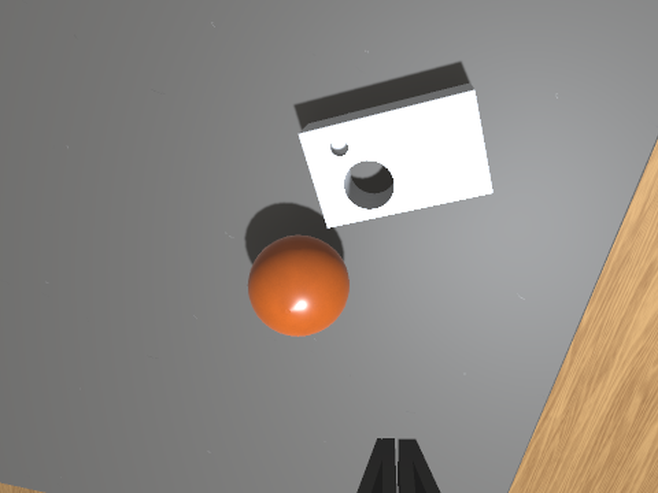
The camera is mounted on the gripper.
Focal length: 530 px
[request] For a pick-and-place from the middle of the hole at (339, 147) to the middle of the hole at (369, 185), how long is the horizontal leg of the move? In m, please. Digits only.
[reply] 0.03
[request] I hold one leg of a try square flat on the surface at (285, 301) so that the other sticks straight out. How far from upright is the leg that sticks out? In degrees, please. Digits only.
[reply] 10
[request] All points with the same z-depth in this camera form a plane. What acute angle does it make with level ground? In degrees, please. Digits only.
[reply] 26
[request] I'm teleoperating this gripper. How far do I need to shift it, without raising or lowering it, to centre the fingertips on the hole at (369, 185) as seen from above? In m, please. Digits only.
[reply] 0.03
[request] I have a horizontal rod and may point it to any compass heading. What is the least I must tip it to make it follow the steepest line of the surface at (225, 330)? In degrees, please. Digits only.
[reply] 0
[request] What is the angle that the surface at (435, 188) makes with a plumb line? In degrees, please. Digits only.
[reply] 90
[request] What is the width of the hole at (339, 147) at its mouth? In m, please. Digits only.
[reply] 0.01
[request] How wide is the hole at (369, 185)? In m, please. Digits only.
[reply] 0.03
